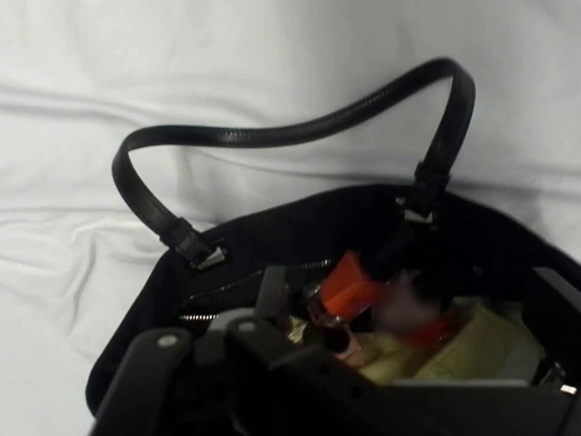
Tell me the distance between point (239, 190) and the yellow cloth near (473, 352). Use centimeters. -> 20.2 cm
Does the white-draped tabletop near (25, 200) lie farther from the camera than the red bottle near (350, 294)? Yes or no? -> Yes
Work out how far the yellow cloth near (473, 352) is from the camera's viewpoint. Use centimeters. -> 26.1 cm
